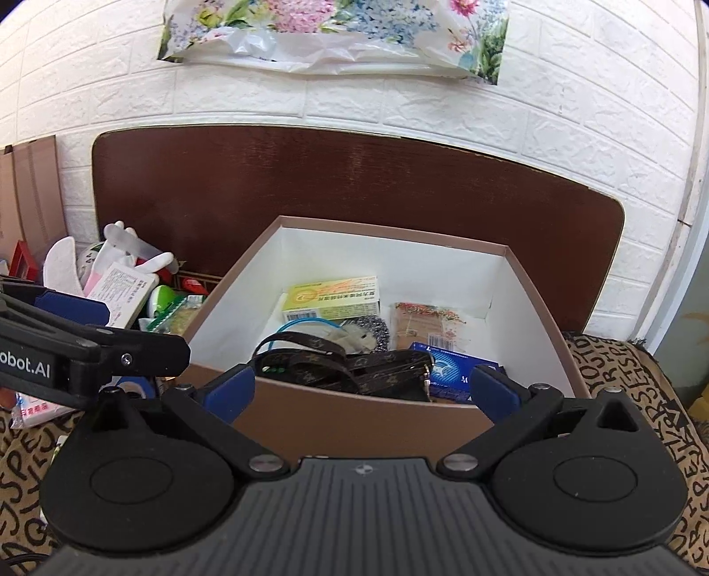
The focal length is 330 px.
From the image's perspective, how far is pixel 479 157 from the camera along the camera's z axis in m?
0.373

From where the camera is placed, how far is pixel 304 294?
42.6cm

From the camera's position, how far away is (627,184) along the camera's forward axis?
40.4cm

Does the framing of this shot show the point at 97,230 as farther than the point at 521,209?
Yes

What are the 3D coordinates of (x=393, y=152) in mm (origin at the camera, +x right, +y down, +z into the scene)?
(35, -163, 378)

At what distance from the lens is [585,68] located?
1.071 feet

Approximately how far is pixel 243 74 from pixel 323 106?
0.124m

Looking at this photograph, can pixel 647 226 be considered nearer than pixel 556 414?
No

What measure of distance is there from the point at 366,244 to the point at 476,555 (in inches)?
15.68

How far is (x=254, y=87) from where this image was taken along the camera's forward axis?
1.201 ft

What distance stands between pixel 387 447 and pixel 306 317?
0.221 metres

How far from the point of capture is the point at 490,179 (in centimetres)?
38.3

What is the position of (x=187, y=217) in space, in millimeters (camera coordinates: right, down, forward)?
(-261, -102, 429)

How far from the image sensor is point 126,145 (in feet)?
1.236

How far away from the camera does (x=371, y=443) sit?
0.209 m

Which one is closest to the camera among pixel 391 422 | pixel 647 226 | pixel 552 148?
pixel 391 422

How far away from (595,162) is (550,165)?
8.9 centimetres

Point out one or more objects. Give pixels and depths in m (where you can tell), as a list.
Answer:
- patterned cloth (621, 377): 0.371 m
- box (354, 417): 0.192 m
- strap (354, 367)
